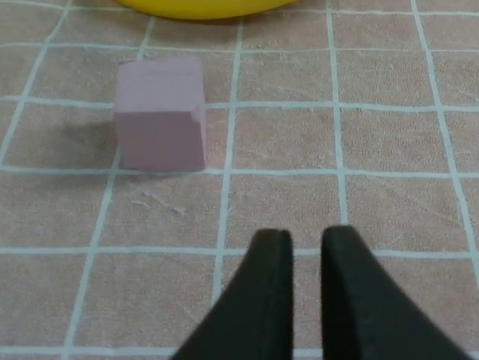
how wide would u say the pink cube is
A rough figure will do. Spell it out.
four centimetres
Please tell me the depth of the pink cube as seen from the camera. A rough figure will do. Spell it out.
twenty-seven centimetres
